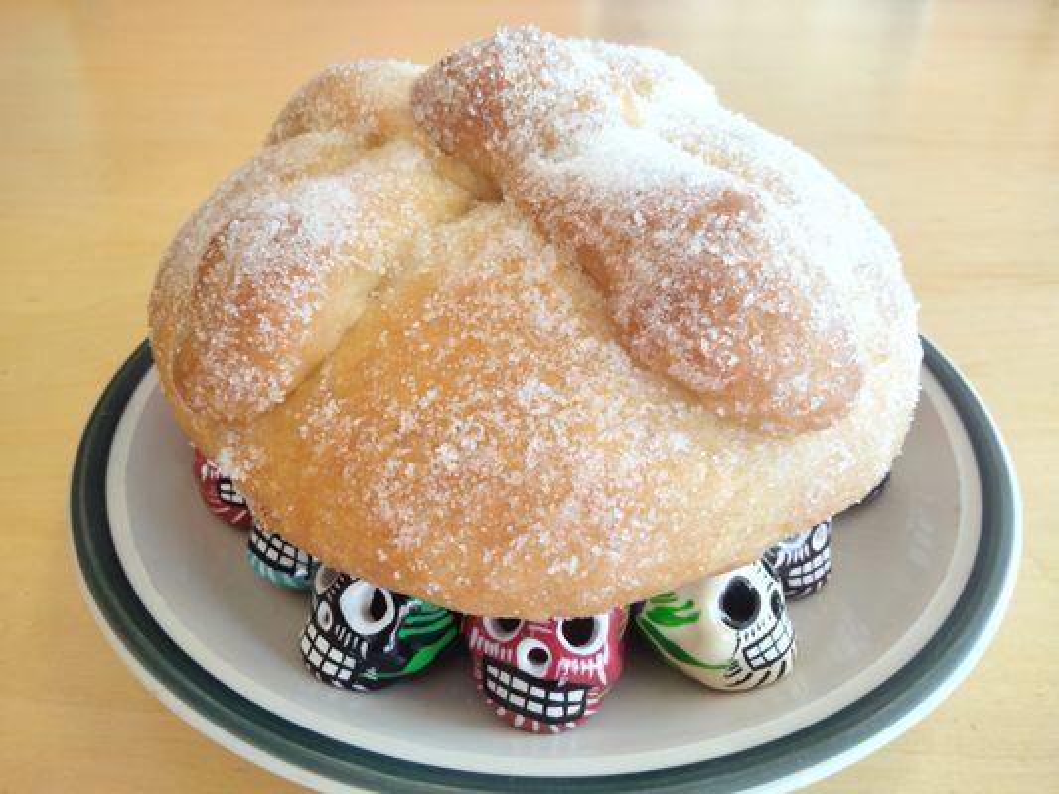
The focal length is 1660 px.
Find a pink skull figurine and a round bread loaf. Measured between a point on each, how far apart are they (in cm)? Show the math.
Pink skull figurine: at (545, 665), depth ≈ 35.9 cm
Round bread loaf: at (533, 326), depth ≈ 34.2 cm
Gap across the image ≈ 7.3 cm
Depth gap = 35.9 - 34.2 = 1.7 cm
Total distance = √(gap across the image² + depth gap²) = √(7.3² + 1.7²) = 7.5 cm
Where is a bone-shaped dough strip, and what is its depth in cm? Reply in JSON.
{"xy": [656, 219], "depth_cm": 34.2}
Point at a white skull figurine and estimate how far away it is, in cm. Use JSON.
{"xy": [724, 628], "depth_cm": 36.4}
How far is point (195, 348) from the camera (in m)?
0.36
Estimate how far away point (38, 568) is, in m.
0.44
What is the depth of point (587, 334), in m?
0.34
